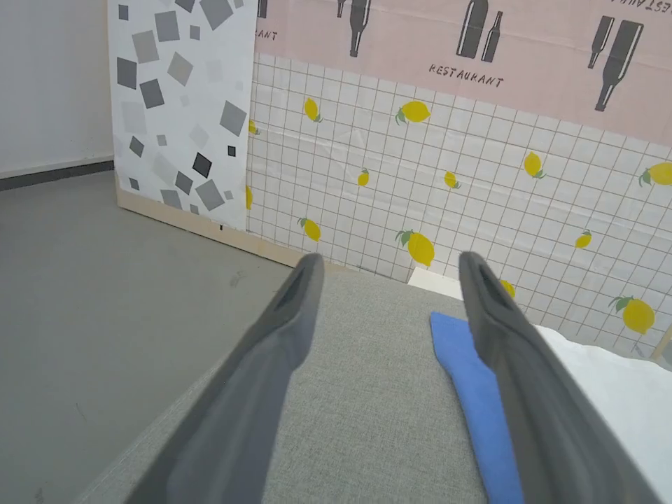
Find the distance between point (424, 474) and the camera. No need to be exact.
Close to 24 cm.

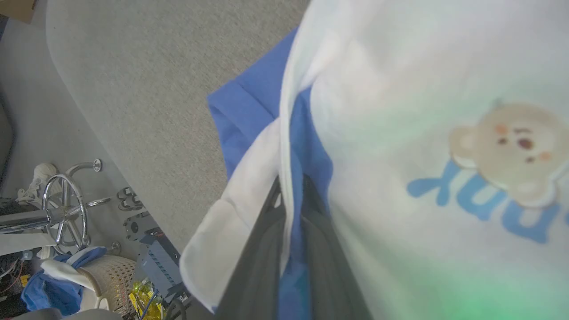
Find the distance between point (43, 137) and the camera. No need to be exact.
Close to 113 cm.

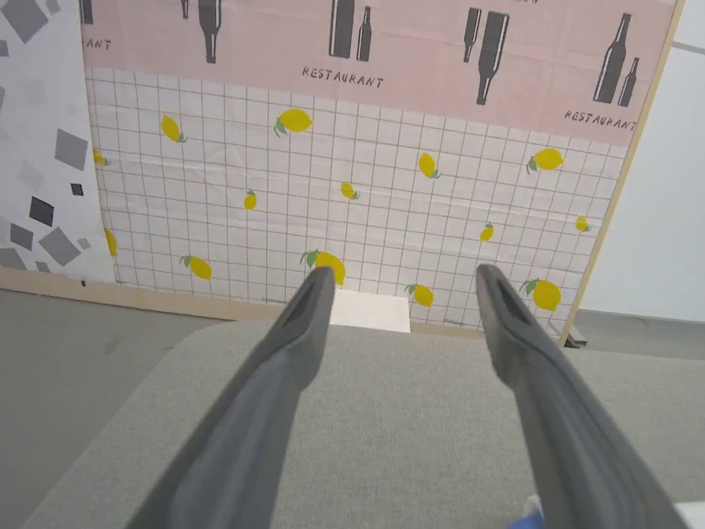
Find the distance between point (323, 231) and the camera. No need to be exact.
Close to 93 cm.

